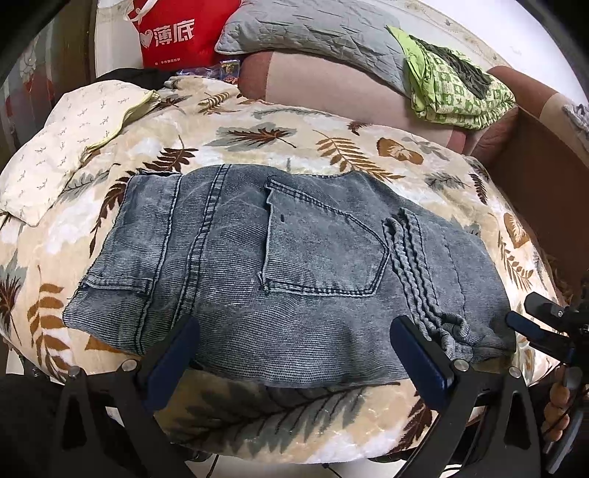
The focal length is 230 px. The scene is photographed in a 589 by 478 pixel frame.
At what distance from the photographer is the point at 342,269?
182mm

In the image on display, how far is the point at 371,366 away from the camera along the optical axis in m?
0.126

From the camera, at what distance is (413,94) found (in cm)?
46.7

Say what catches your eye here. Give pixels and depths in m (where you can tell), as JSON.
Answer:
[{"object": "leaf-print blanket", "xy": [280, 146], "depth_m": 0.326}, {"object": "red bag", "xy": [176, 33]}, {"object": "cream pillow", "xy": [63, 146]}, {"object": "grey quilted pillow", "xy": [324, 33]}]

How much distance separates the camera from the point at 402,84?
0.472 meters

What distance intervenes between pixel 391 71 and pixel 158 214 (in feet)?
2.278

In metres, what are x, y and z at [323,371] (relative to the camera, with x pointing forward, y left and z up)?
(0.115, -0.017, -0.067)

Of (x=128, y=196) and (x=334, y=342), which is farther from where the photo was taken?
(x=128, y=196)

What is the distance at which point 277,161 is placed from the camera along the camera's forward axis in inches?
11.36

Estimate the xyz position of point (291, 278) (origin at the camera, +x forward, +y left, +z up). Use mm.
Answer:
(152, 1, -18)

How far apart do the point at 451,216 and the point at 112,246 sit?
0.439 m

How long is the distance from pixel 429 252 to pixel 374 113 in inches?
21.38

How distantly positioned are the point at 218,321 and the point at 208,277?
0.033 m

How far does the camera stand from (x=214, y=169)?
0.639 feet

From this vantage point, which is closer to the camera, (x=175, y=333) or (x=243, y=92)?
(x=175, y=333)

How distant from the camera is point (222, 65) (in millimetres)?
466

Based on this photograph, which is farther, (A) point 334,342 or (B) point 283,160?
(B) point 283,160

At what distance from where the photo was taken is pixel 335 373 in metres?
0.117
